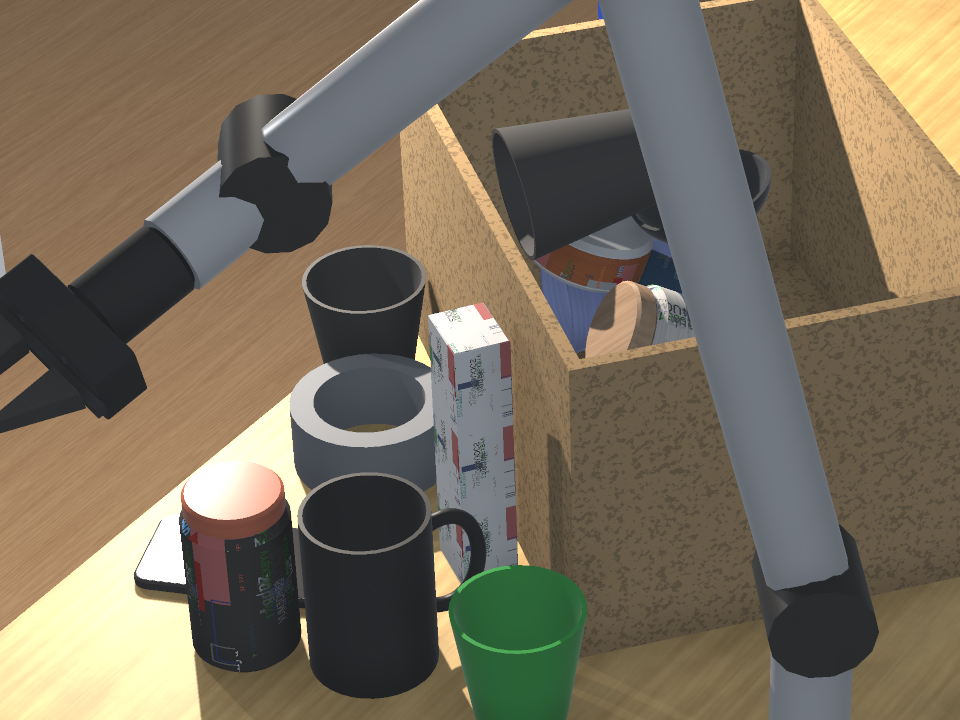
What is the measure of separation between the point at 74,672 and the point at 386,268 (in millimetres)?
405

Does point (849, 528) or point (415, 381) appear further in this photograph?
point (415, 381)

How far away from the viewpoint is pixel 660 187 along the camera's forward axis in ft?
4.822

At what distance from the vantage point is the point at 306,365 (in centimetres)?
368.1

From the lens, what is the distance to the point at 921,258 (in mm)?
2011

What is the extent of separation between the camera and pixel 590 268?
206.0 cm

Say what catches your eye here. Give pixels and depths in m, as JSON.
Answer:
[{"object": "cup", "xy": [365, 301], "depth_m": 2.172}]

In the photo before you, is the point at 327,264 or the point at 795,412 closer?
the point at 795,412

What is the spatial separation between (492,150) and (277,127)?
51.5 cm

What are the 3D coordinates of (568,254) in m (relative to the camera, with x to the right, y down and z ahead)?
(0.060, -0.071, 2.059)

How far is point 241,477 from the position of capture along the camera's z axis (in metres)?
1.871

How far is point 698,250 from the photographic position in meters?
1.483

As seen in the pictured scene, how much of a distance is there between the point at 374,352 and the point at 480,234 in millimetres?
199

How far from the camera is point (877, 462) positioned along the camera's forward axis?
1.887 meters

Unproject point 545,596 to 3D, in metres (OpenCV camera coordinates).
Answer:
(0.040, 0.144, 1.860)

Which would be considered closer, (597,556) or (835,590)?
(835,590)

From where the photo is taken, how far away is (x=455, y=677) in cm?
189.6

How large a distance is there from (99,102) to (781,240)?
2.110 metres
